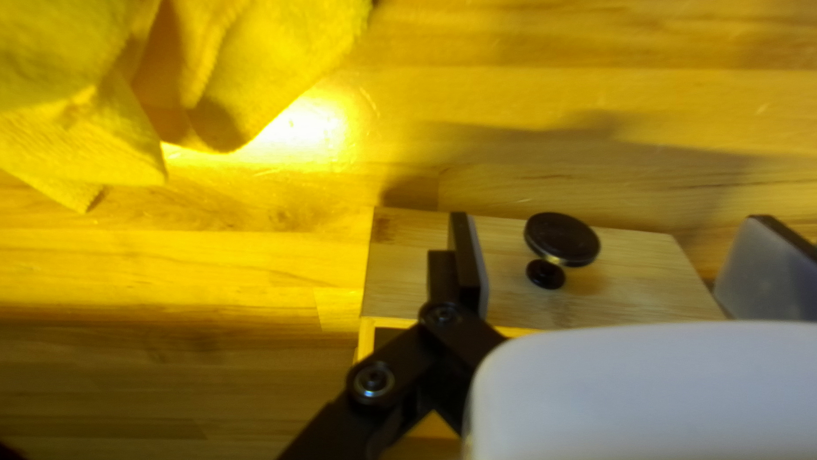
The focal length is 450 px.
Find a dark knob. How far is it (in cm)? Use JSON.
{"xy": [560, 237], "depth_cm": 18.2}
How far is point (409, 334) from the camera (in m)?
0.104
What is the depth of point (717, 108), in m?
0.191
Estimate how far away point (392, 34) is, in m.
0.172
